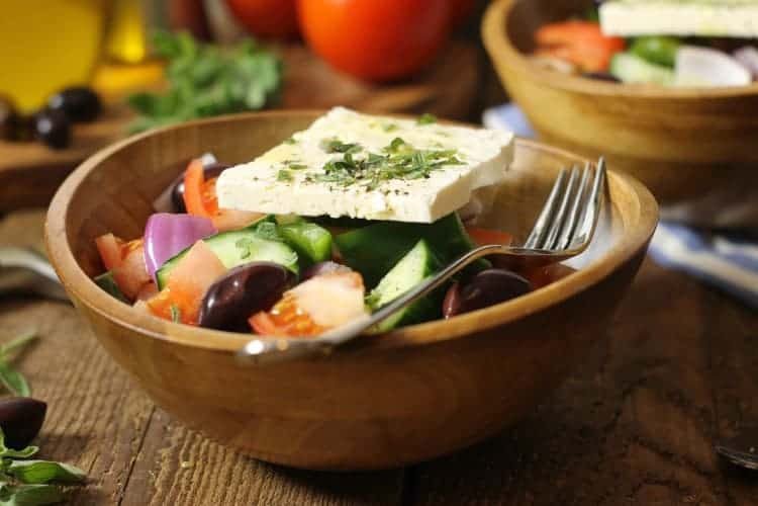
Operator: What's the distance from my viewpoint to the metal fork at 540,249 in centimeters?
Robot: Approx. 48.1 cm
Operator: Need the feta cheese slice at 374,184's length. Use centimeters.
Robot: Approx. 9.1 cm
Operator: Need the closer of the feta cheese slice at 374,184 and the green herb sprig at 208,80 to the camera.
Robot: The feta cheese slice
